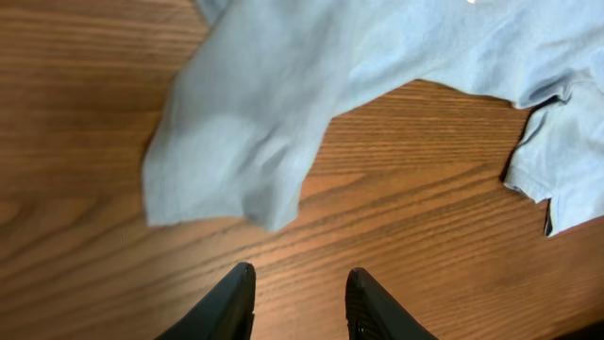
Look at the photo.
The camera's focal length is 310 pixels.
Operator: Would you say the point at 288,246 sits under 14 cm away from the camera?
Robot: no
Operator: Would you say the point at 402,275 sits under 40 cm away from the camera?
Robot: yes
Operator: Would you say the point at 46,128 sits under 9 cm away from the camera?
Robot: no
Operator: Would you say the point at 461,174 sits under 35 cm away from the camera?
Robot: yes
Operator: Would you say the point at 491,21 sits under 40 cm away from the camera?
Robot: yes
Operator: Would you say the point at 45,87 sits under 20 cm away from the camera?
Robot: yes
